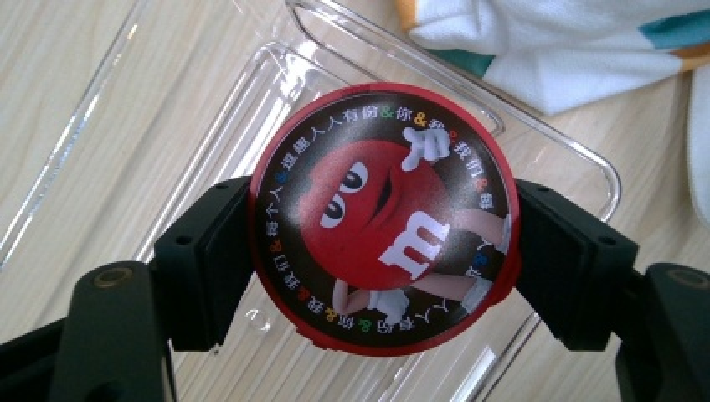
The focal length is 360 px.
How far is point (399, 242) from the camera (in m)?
0.08
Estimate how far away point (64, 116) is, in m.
0.20
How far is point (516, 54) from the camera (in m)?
0.16
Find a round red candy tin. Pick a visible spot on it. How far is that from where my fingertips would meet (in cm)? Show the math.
Where the fingertips would meet: pixel (387, 207), depth ≈ 11.2 cm
Round red candy tin: pixel (382, 196), depth ≈ 7.6 cm
Ahead = object depth - fingertip depth = 7.6 - 11.2 = -3.6 cm
Right of the fingertips ≈ -0.4 cm
Down from the fingertips ≈ -0.3 cm
Distance = sqrt(ahead^2 + right^2 + down^2) = sqrt((-3.6)^2 + (-0.4)^2 + (-0.3)^2) = 3.6 cm
